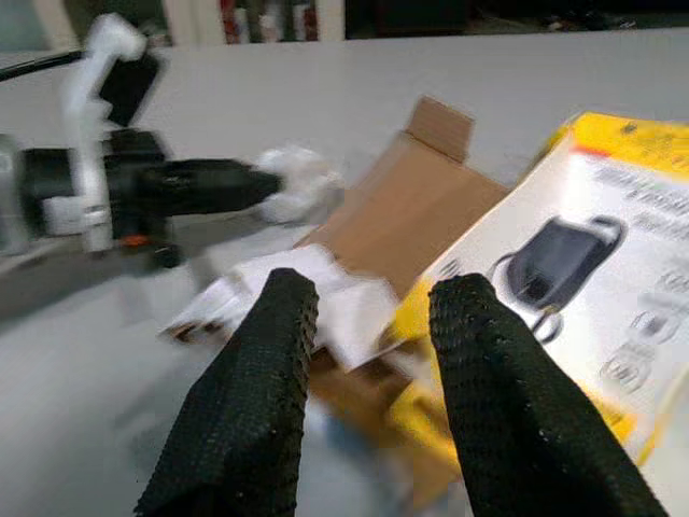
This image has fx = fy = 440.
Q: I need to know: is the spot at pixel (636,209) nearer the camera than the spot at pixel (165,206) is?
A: Yes.
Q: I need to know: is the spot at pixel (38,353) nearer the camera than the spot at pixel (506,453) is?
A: No.
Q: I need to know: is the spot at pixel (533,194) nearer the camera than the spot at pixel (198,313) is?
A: No.
